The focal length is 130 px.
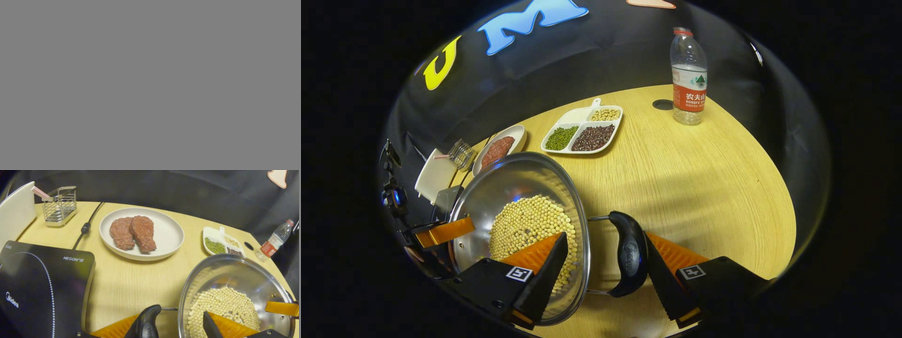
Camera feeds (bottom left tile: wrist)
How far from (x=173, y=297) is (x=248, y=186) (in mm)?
668

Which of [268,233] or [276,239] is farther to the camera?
[268,233]

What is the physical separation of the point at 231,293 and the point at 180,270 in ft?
0.439

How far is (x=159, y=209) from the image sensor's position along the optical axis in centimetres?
48.2

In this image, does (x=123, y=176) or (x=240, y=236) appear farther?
(x=240, y=236)

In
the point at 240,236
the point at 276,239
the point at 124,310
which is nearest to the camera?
the point at 124,310

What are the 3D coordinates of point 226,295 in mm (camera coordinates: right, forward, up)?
(161, 217, -103)

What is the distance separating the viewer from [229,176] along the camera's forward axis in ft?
1.188

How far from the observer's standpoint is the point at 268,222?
0.534 m

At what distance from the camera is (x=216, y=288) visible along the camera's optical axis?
22.7 centimetres

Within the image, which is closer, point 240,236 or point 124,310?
point 124,310

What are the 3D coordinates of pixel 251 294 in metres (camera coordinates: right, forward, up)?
(0.238, 0.208, -0.114)

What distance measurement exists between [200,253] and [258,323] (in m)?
0.272

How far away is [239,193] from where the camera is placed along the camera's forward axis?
427mm

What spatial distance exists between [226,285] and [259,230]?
73.4 centimetres

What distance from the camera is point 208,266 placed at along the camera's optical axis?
0.650 ft

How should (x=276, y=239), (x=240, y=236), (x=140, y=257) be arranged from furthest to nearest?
(x=240, y=236)
(x=276, y=239)
(x=140, y=257)

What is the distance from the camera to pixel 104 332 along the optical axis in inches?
3.68

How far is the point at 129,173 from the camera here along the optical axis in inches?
14.88

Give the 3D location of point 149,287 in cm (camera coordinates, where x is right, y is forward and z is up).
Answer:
(-0.1, 22.2, -6.9)

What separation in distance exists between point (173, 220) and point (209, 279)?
0.751 feet

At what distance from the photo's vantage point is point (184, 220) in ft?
1.495

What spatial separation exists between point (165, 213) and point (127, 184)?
0.206m
